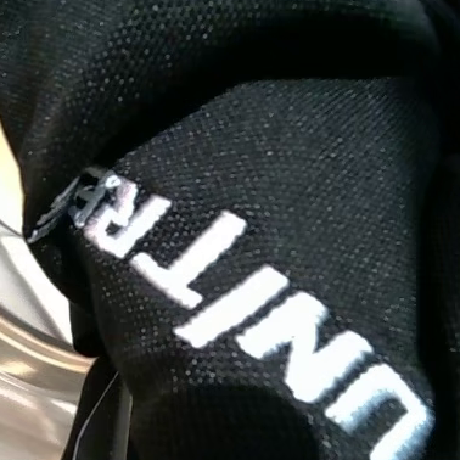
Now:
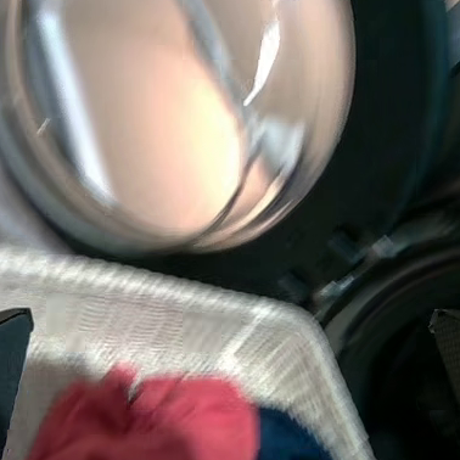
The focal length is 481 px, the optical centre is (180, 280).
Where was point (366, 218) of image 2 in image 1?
hidden
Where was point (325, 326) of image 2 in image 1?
hidden
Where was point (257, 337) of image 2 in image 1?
hidden
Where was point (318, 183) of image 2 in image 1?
hidden
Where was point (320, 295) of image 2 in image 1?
hidden
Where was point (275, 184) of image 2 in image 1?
hidden
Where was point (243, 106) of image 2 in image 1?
hidden
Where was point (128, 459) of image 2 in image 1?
out of view
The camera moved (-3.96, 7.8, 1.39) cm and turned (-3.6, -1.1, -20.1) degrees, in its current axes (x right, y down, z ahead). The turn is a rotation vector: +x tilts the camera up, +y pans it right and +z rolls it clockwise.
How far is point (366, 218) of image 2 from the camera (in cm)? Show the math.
Match in image 1: hidden, so can't triangulate
Depth by eye ≈ 36.0 cm
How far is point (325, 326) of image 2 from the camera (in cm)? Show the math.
Match in image 1: hidden, so can't triangulate
Depth by eye ≈ 45.6 cm
